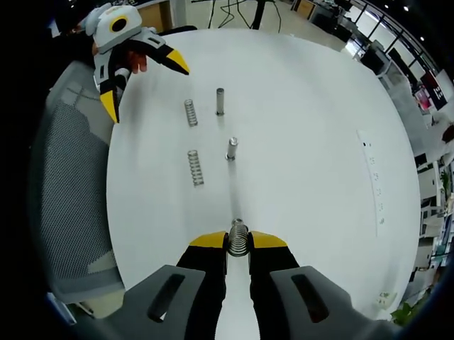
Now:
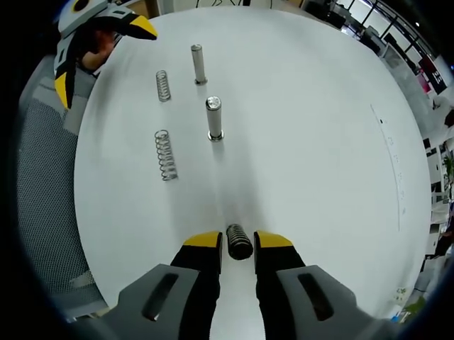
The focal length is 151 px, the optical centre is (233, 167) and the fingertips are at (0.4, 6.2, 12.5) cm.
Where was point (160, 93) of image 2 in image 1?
[189, 118]
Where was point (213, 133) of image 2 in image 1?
[229, 154]
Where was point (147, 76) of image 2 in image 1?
[175, 100]
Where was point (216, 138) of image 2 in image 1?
[231, 158]
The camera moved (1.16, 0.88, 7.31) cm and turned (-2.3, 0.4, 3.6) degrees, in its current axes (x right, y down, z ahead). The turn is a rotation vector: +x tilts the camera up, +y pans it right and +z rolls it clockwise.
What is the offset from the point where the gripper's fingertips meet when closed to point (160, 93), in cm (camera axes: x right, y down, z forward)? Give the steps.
In image 1: (189, 118)
Lens distortion: too large to triangulate
Depth by eye ~ 16.5 cm
Right of the camera ~ -9.6 cm
Down from the camera ~ -9.9 cm
Offset = (right, down, depth) - fingertips = (-9.6, -9.9, 16.5) - (0.4, 6.2, 12.5) = (-10.0, -16.1, 4.0) cm
Would closing now pinch that exact spot? no
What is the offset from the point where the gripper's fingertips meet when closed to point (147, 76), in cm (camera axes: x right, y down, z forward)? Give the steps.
In image 1: (175, 100)
Lens distortion: too large to triangulate
Depth by eye ~ 17.2 cm
Right of the camera ~ -13.0 cm
Down from the camera ~ -13.9 cm
Offset = (right, down, depth) - fingertips = (-13.0, -13.9, 17.2) - (0.4, 6.2, 12.5) = (-13.4, -20.1, 4.7) cm
Would closing now pinch that exact spot? no
